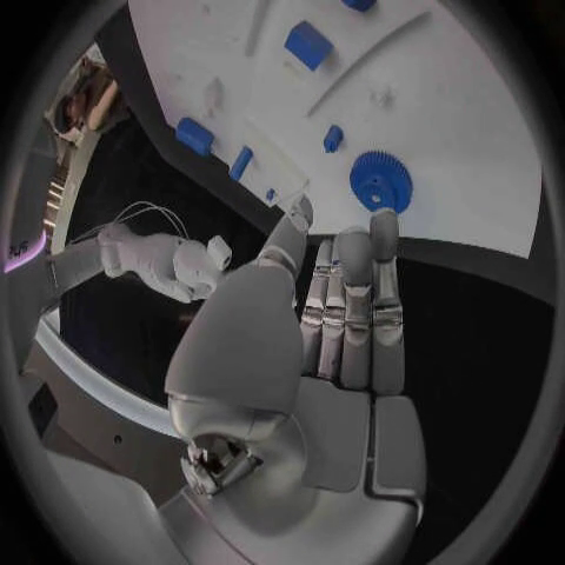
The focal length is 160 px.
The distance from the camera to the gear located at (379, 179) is 11.2 centimeters.
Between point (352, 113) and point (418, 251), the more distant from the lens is point (418, 251).
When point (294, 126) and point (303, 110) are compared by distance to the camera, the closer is point (303, 110).
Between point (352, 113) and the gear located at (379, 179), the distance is 4.9 centimeters.
